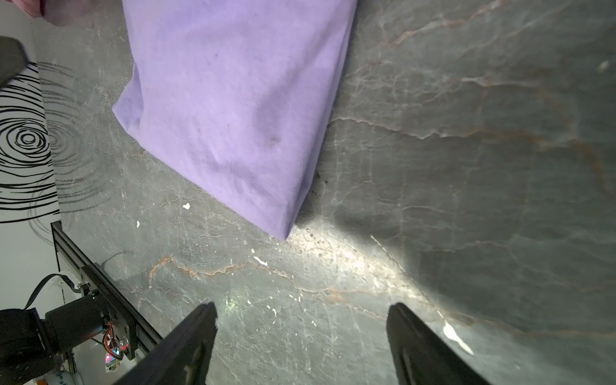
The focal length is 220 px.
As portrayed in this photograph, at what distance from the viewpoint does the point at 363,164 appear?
0.382 ft

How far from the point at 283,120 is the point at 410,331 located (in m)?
0.104

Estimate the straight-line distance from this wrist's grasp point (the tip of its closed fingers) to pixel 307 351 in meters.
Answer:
0.083

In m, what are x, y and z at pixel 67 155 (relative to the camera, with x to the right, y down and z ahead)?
(-0.424, -0.061, 0.389)

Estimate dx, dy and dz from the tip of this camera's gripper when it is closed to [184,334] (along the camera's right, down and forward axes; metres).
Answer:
(-0.041, -0.005, -0.021)

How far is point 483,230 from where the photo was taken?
0.094 m

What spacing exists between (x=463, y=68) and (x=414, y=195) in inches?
2.10

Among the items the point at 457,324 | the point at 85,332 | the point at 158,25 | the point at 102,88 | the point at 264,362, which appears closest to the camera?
the point at 457,324

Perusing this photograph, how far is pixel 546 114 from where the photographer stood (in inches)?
3.12

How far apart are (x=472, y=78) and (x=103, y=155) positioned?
1.338ft

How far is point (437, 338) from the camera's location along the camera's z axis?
0.235 feet

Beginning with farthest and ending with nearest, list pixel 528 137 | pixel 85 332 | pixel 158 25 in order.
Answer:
pixel 85 332, pixel 158 25, pixel 528 137

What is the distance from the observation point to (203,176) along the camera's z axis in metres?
0.143

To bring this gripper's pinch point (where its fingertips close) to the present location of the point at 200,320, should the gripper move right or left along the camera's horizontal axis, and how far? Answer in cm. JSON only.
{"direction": "left", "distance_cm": 3.9}

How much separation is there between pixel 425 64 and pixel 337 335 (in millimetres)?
151

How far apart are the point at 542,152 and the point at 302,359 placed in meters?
0.176

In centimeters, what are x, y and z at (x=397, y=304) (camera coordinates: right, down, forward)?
(4.0, 4.4, 9.1)

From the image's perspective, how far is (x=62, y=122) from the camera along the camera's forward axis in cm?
37.5

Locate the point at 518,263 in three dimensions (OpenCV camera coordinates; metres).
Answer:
(0.090, 0.028, 0.089)

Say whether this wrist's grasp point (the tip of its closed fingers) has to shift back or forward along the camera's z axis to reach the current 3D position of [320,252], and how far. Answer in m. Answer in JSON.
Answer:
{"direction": "forward", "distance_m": 0.043}

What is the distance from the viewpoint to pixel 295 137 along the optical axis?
0.117m

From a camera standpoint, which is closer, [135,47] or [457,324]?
[457,324]

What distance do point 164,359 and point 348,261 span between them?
0.095 metres

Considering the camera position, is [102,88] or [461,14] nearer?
[461,14]

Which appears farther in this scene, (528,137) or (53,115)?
(53,115)

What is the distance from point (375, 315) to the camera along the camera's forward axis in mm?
125

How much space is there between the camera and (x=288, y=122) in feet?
0.379
